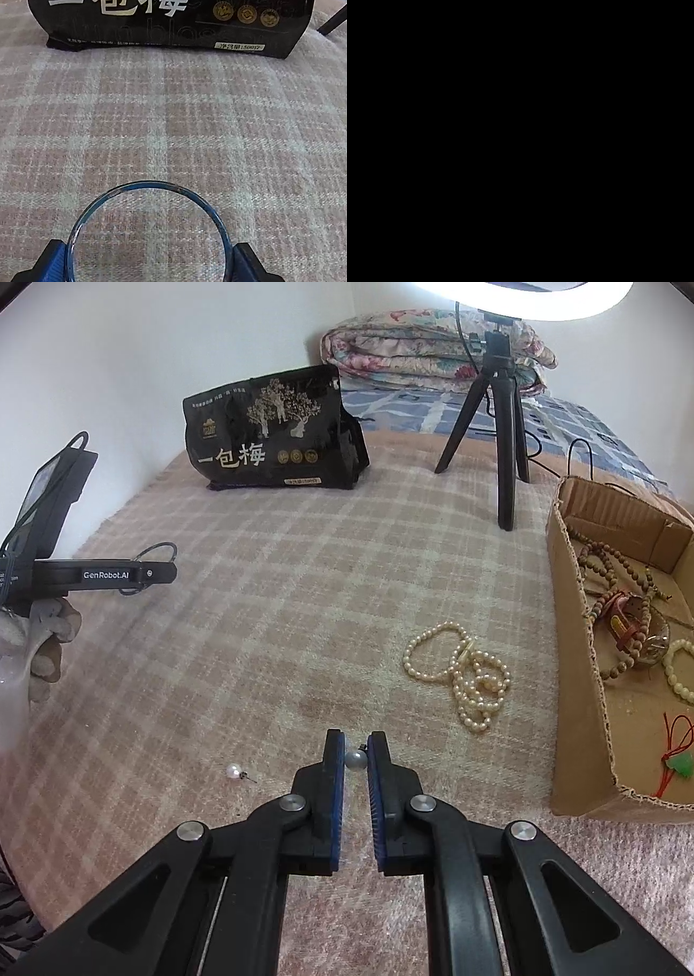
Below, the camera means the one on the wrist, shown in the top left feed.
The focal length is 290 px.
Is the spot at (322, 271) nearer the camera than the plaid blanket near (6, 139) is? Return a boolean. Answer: True
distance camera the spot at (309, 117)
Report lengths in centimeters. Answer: 20.5
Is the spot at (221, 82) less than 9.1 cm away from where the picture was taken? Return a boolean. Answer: False
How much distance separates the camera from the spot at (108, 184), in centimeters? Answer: 15.5
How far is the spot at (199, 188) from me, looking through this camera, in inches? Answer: 6.3
